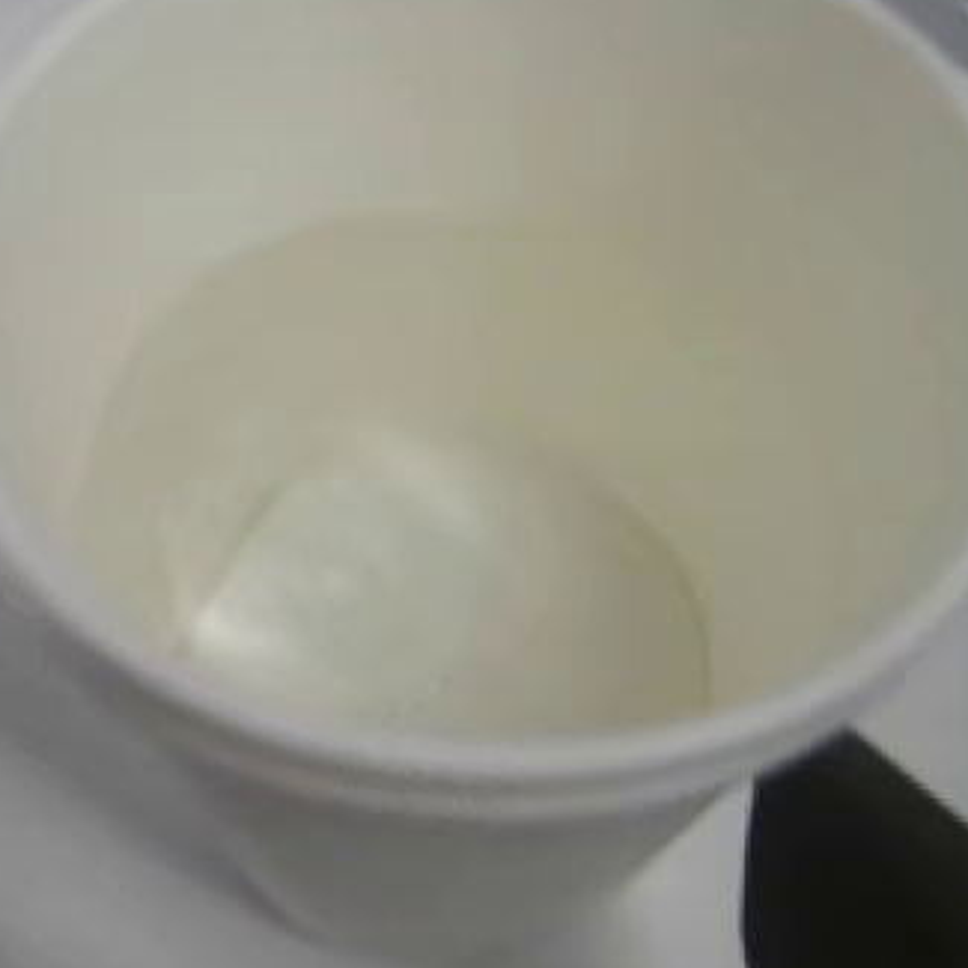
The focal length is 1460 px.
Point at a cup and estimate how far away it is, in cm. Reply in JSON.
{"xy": [555, 192], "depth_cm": 14.1}
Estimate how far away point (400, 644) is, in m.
0.165
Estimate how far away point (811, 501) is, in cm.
13.4
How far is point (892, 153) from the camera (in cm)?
11.5
